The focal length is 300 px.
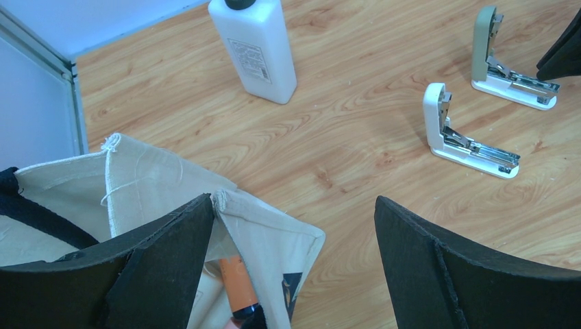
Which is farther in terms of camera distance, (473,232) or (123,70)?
(123,70)

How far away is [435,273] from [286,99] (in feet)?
1.275

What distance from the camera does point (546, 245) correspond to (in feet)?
1.122

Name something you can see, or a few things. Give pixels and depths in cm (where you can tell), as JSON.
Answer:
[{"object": "orange tube", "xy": [236, 277], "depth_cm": 32.8}, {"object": "beige cloth bag", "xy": [157, 178]}, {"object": "dark cap", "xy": [240, 3]}]

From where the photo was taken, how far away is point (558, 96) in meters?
0.403

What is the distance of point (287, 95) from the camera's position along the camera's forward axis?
1.452 ft

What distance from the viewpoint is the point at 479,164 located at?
0.375m

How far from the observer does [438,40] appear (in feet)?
1.517

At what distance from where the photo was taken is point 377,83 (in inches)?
17.67

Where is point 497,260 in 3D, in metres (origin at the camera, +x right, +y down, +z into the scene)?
(0.051, 0.024, 0.074)

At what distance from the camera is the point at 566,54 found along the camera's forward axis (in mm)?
320

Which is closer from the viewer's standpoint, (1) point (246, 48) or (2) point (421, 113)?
(1) point (246, 48)

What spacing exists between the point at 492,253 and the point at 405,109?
1.235 feet

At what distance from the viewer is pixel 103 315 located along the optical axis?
0.209ft

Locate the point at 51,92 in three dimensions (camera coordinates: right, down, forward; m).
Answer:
(-0.451, -0.139, 0.539)

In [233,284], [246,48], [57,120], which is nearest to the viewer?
[233,284]

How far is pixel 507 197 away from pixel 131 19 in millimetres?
688

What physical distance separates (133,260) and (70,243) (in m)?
0.169
